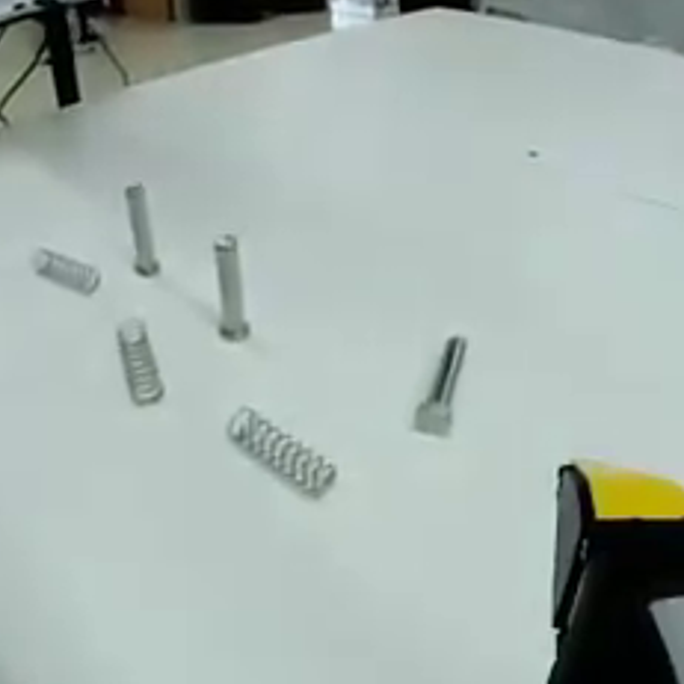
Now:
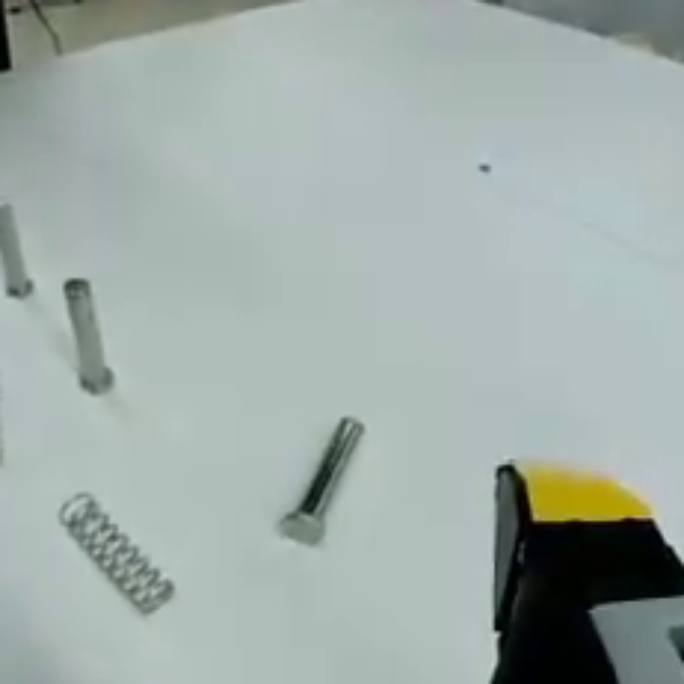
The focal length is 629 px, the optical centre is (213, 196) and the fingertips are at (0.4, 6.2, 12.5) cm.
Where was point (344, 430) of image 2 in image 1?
[454, 349]
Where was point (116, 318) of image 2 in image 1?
[242, 283]
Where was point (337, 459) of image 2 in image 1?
[450, 367]
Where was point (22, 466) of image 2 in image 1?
[182, 399]
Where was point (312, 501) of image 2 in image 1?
[437, 399]
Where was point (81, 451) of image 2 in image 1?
[232, 383]
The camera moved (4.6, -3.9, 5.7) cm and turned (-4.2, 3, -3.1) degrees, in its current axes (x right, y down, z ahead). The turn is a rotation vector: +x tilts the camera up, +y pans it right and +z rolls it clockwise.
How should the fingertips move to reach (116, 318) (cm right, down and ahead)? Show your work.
Same point in image 1: (242, 283)
Lens distortion: small
With the camera's turn undone = (242, 283) rotated by (4.2, -3, 3.1) degrees = (205, 237)
Parallax in x = 205 - 116 = 89 px
Pixels from centre = 205 - 213 = -8 px
Depth = (focal length · move right - pixels from centre · move ahead) / parallax = (629 · 4.6 - (-8) · 5.7) / 89 = (2893.4 - (-45.6)) / 89 = 2939 / 89 = 33.0 cm
Right of the camera = (x - centre x) · depth / focal length = (116 - 213) · 33.0 / 629 = -5.1 cm
Down from the camera = (y - centre y) · depth / focal length = (318 - 196) · 33.0 / 629 = 6.4 cm
Offset = (right, down, depth) - fingertips = (-5.1, 6.4, 33.0) - (0.4, 6.2, 12.5) = (-5.5, 0.2, 20.5) cm
Between the fingers? no
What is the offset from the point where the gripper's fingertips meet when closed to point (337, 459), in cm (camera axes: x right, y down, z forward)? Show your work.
Same point in image 1: (450, 367)
Lens distortion: large, but it has little effect on this depth
With the camera's turn undone = (450, 367) rotated by (4.2, -3, 3.1) degrees = (401, 327)
Parallax in y = 327 - 459 = -132 px
Pixels from centre = 327 - 196 = 131 px
Depth = (focal length · move down - pixels from centre · move ahead) / parallax = (629 · (-3.9) - 131 · 5.7) / (-132) = (-2453.1 - 746.7) / (-132) = -3199.8 / (-132) = 24.2 cm
Right of the camera ≈ 5.1 cm
Down from the camera ≈ 10.9 cm
Offset = (right, down, depth) - fingertips = (5.1, 10.9, 24.2) - (0.4, 6.2, 12.5) = (4.7, 4.7, 11.7) cm
Between the fingers? no
